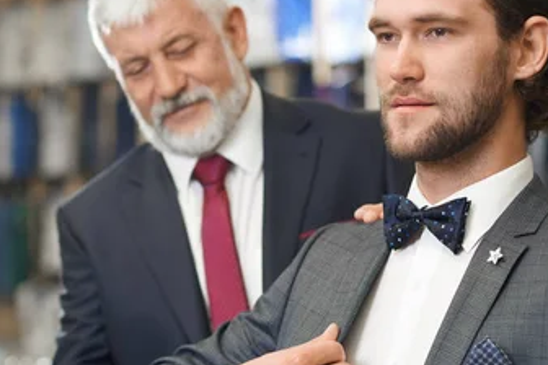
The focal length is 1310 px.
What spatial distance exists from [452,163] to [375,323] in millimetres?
202

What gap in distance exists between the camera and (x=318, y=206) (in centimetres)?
195

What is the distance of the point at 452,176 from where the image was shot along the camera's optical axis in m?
1.45

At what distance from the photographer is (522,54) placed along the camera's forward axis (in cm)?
145

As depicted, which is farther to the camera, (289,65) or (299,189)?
(289,65)

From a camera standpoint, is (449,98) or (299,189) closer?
(449,98)

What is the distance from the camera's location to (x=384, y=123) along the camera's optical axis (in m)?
1.44

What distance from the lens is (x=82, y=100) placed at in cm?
634

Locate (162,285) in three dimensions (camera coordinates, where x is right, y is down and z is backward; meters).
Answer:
(-0.16, 0.15, -1.92)

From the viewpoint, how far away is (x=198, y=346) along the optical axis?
1.60m

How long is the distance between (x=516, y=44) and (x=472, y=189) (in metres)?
0.17

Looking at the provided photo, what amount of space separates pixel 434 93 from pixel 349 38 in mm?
3853

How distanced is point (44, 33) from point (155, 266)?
468cm

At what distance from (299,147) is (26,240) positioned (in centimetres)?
461

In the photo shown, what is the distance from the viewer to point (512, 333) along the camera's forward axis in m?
1.32

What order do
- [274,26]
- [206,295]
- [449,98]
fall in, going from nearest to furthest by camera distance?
[449,98]
[206,295]
[274,26]

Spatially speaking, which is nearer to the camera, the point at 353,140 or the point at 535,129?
the point at 535,129

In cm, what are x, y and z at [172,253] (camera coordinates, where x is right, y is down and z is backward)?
(-15, 10, -193)

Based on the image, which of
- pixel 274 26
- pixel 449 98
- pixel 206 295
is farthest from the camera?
pixel 274 26

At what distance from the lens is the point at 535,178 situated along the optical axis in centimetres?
147

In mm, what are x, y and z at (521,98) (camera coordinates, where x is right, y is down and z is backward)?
(276, -94, -1461)

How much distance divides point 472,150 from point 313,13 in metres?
3.96

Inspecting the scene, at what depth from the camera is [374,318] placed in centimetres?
148
